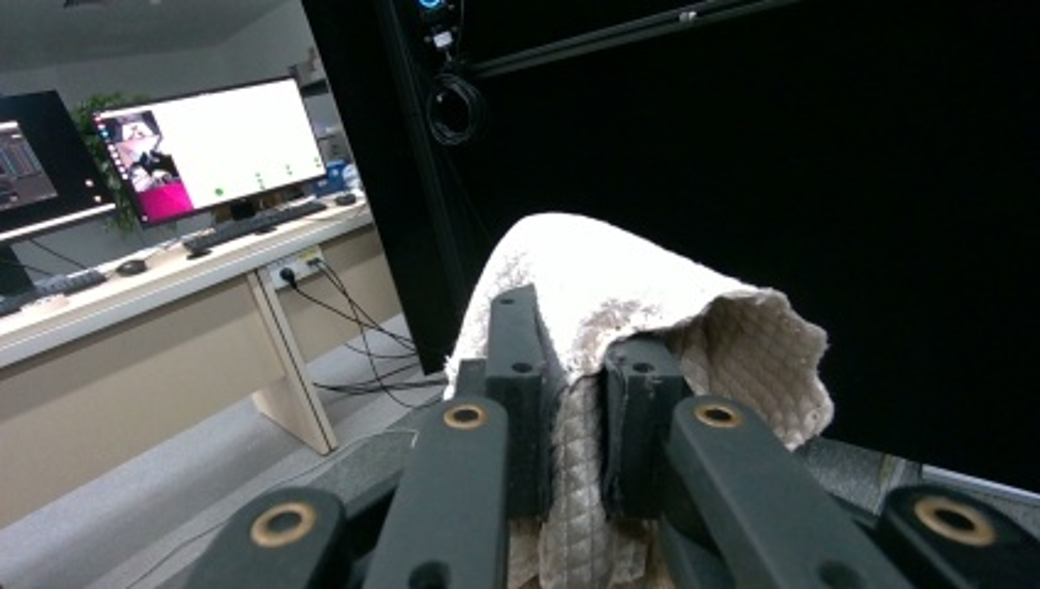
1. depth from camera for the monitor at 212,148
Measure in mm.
1724 mm
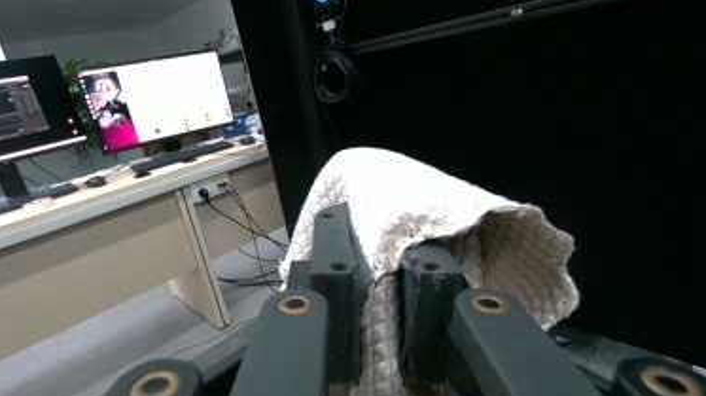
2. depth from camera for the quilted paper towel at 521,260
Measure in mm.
124 mm
